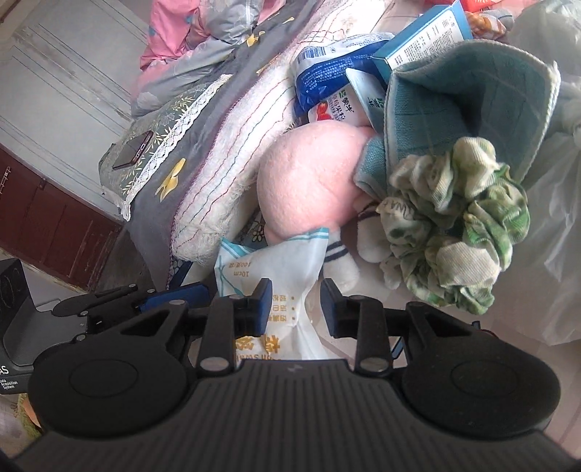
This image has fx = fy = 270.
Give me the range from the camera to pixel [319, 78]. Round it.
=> 10 in
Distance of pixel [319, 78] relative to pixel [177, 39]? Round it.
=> 42 in
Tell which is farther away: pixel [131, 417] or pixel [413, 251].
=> Pixel [413, 251]
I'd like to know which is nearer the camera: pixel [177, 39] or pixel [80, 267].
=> Pixel [177, 39]
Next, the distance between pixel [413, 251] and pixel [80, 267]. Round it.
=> 115 in
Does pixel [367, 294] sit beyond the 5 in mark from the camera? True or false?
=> True
